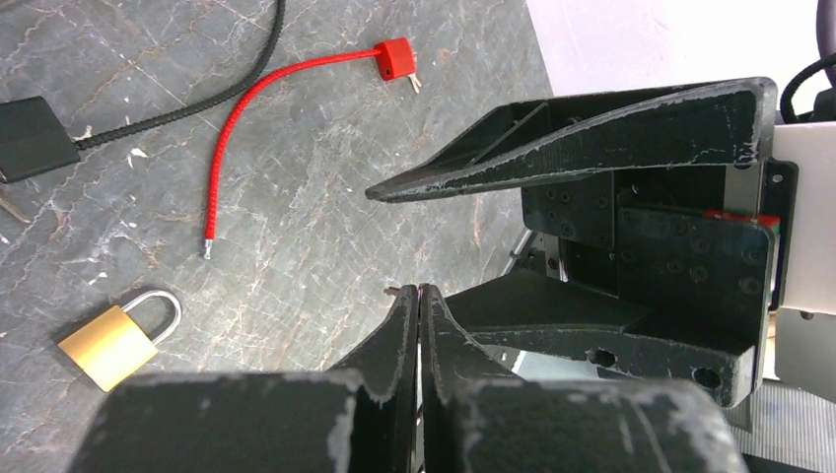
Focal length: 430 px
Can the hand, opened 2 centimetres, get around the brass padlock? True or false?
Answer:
False
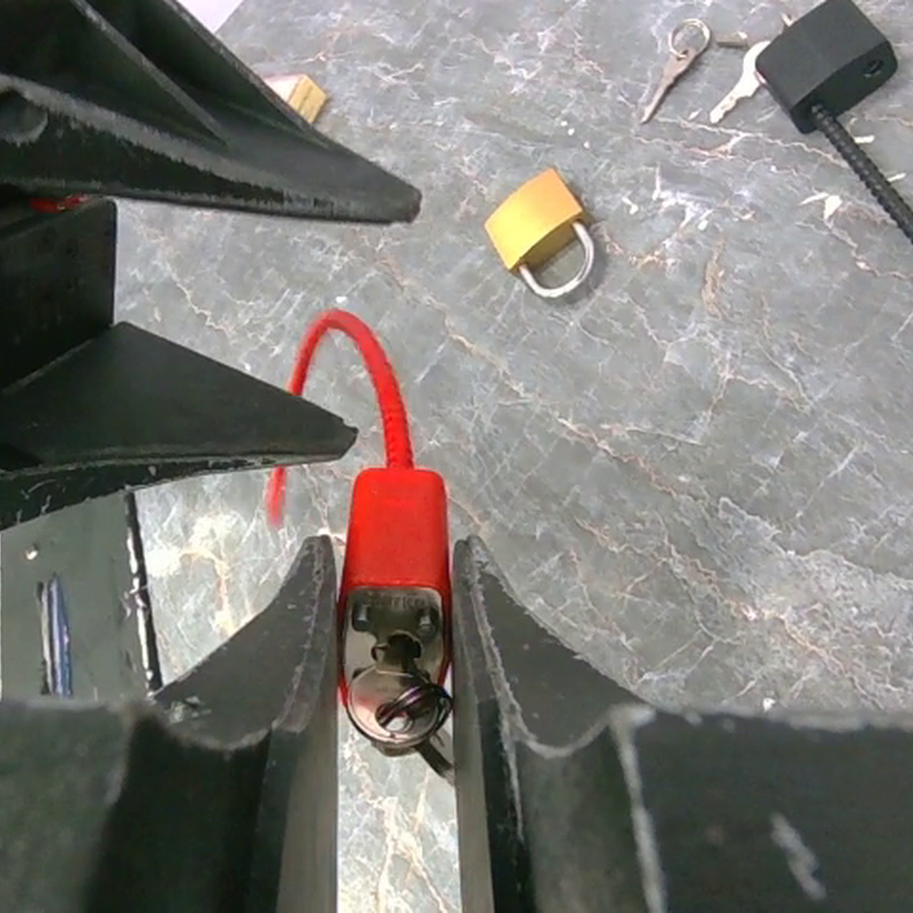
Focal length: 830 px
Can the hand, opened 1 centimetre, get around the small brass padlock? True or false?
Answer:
False
